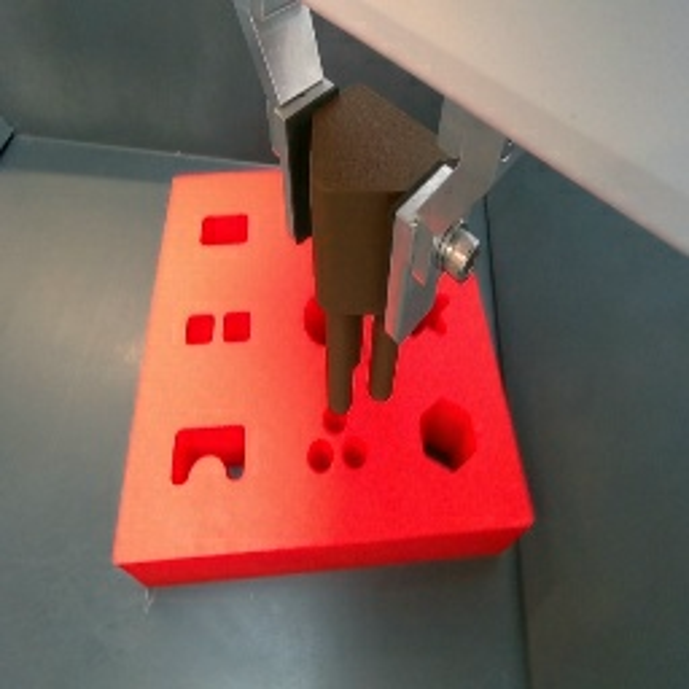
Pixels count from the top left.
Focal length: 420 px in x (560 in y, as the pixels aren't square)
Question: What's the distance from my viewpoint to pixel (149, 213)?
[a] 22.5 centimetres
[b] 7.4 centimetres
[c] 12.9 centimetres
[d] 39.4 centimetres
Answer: [d]

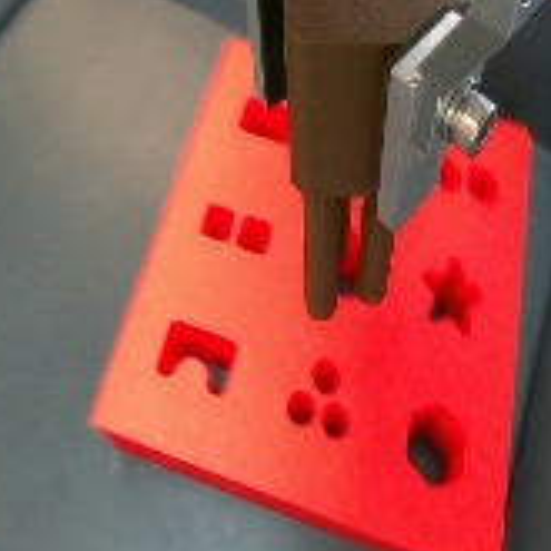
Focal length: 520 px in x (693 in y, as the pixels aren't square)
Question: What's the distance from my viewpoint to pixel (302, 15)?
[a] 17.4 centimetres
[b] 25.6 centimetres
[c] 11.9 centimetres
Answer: [c]

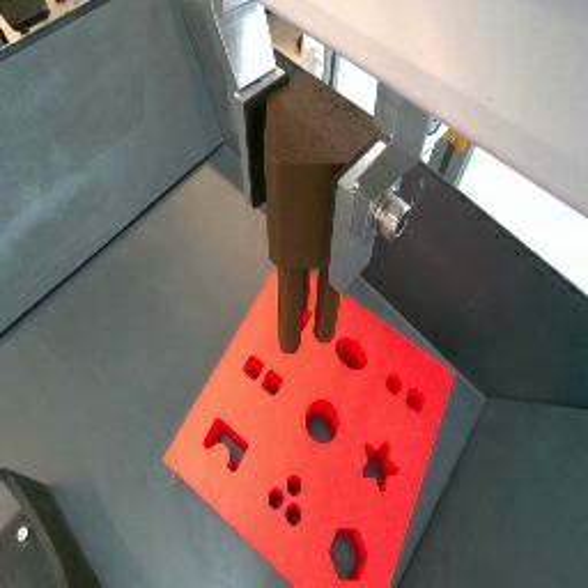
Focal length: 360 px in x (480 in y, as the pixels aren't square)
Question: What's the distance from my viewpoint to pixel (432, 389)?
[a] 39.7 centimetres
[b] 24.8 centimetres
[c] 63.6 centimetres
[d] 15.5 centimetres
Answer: [a]

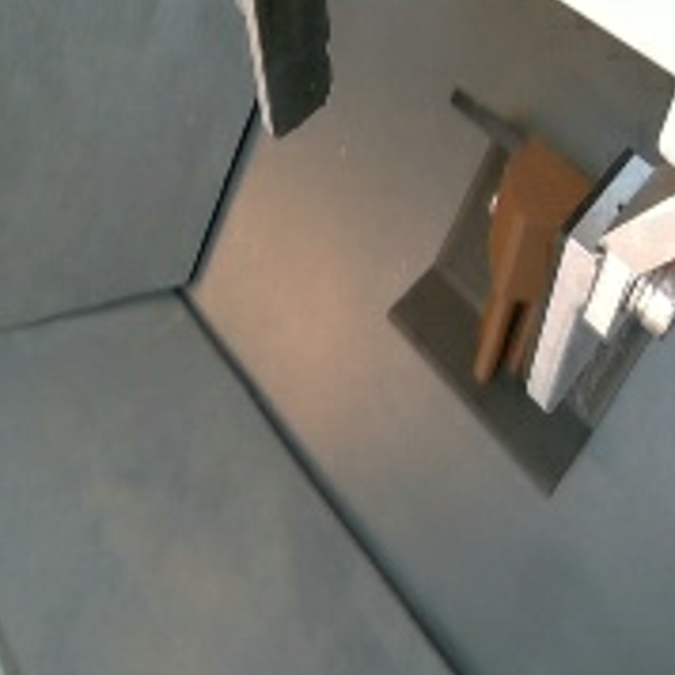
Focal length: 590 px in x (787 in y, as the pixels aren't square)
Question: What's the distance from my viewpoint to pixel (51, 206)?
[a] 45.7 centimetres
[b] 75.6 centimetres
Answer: [a]

